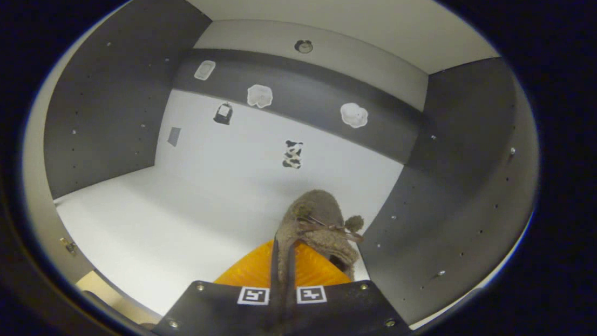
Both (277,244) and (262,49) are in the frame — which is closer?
(277,244)

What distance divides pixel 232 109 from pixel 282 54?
14.5 centimetres

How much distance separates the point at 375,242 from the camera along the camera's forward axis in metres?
0.25

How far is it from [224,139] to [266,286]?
272mm

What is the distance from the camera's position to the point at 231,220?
0.894 feet

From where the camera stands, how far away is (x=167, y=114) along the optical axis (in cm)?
26.7

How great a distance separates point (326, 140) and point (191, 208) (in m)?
0.27

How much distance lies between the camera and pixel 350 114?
26.0cm

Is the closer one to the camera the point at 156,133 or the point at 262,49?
the point at 262,49

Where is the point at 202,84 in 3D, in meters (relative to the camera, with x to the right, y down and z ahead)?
(-0.178, -0.181, 0.253)

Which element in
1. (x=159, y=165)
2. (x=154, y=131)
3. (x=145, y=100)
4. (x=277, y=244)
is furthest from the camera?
(x=159, y=165)

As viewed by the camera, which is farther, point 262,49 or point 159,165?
point 159,165

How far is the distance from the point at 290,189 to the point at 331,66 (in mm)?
252

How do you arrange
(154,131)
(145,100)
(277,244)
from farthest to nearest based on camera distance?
(154,131) → (145,100) → (277,244)

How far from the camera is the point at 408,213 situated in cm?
20.9

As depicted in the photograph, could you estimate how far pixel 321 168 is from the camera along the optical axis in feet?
0.94

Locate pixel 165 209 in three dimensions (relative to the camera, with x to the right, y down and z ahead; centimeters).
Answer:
(-21.2, 7.8, 20.9)

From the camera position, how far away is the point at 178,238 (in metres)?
0.17

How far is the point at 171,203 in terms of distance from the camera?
0.23m

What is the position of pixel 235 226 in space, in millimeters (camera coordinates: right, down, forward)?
(-104, 111, 261)

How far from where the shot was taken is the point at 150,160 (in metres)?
0.28

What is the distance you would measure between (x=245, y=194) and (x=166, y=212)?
14.9 centimetres

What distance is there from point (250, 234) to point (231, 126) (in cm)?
21.2
